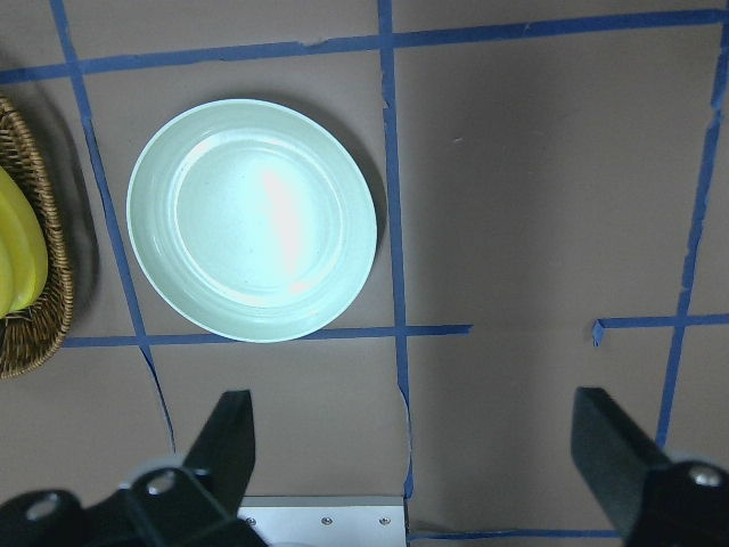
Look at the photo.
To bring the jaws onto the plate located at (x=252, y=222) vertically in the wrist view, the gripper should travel 0.021m up.
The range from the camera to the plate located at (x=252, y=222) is 0.432m.
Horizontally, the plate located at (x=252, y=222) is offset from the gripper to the left.
